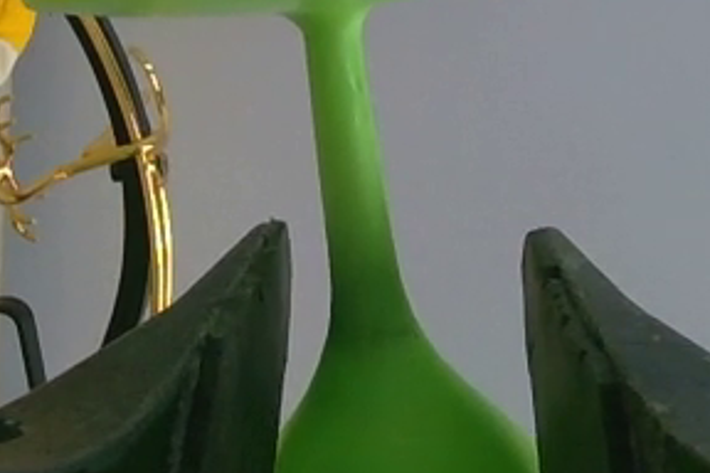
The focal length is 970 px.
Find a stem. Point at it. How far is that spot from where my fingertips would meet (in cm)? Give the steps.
Where the fingertips would meet: pixel (408, 246), depth ≈ 14.9 cm
Stem: pixel (371, 306), depth ≈ 13.0 cm
Forward = object depth - fingertip depth = 13.0 - 14.9 = -1.9 cm
Right of the fingertips ≈ -0.5 cm
Down from the fingertips ≈ 0.6 cm
Straight-line distance = √(forward² + right² + down²) = √((-1.9)² + (-0.5)² + 0.6²) = 2.1 cm
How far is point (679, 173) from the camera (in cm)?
95.6
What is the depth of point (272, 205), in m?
0.94
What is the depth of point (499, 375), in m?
0.91
